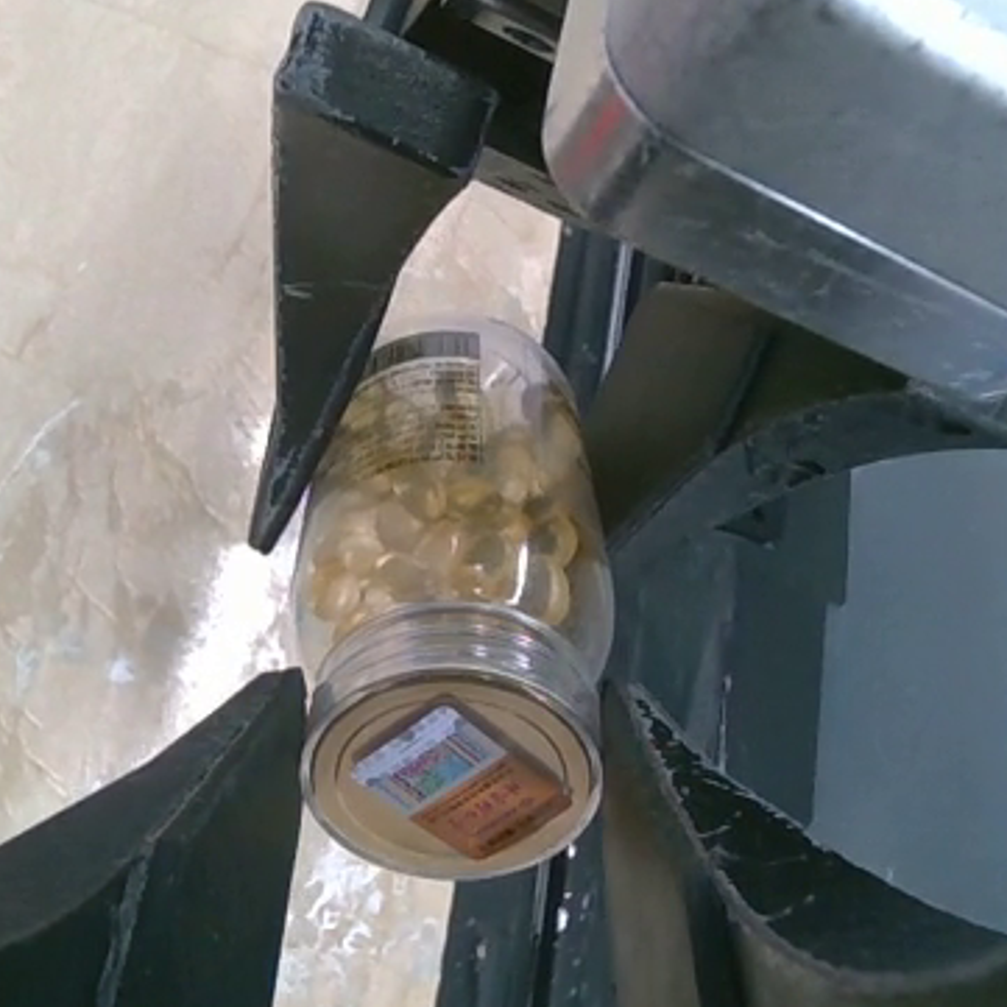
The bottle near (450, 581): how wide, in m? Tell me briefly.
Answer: Side to side, the width of the bottle near (450, 581) is about 0.048m.
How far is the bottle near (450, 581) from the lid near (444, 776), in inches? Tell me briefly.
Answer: The Euclidean distance from the bottle near (450, 581) to the lid near (444, 776) measures 1.0in.
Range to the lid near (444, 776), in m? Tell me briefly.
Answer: In this image, the depth of the lid near (444, 776) is roughly 0.144m.
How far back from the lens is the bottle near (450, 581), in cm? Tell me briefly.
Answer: In this image, the depth of the bottle near (450, 581) is roughly 15.0cm.
